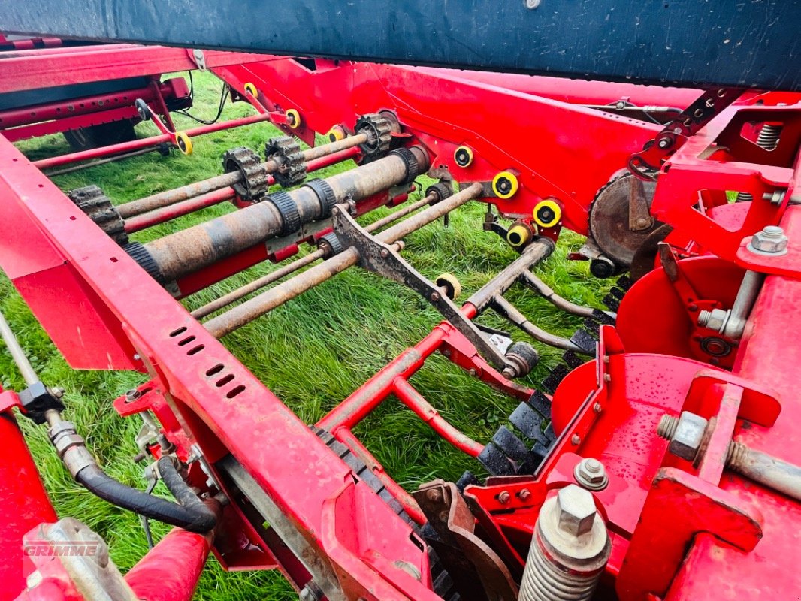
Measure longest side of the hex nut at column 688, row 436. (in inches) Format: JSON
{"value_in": 1.9}
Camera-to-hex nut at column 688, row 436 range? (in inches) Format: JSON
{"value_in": 23.7}
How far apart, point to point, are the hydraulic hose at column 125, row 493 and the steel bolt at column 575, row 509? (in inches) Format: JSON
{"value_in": 23.7}
